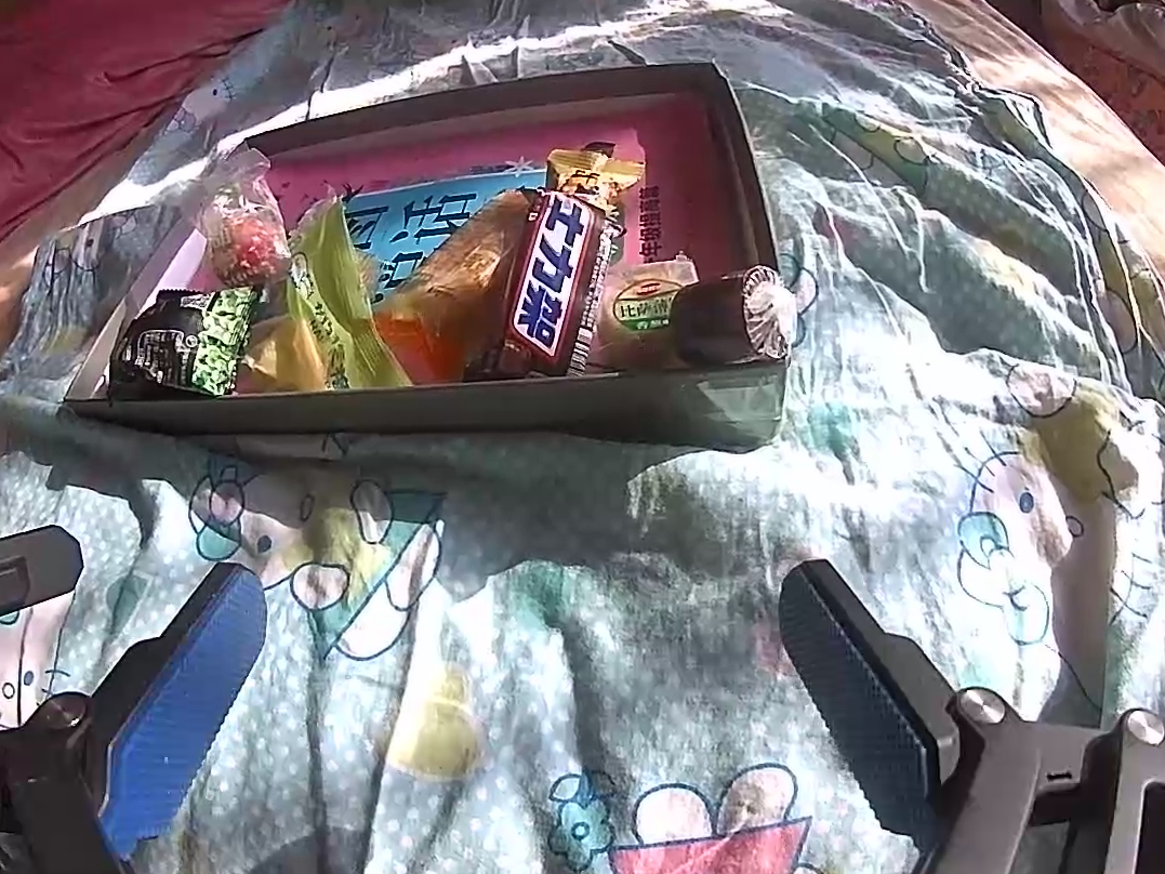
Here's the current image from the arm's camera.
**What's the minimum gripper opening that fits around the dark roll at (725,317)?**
26 mm

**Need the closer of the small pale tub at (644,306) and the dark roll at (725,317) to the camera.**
the dark roll

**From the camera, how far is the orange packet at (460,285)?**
243 mm

